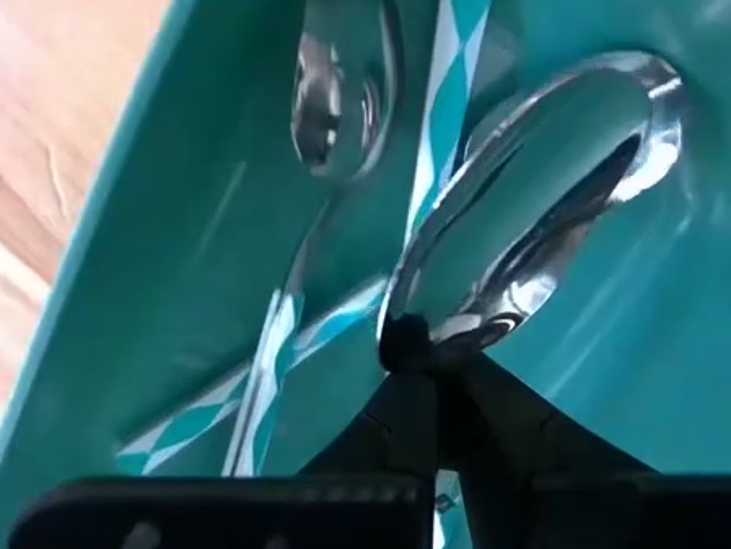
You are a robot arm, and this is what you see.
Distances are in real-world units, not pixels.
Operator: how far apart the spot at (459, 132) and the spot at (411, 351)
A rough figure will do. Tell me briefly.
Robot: Around 49 mm.
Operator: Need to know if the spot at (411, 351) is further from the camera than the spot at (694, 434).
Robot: No.
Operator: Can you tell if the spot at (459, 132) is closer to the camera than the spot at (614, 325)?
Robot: Yes.
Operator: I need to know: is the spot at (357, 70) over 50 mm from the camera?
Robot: Yes.
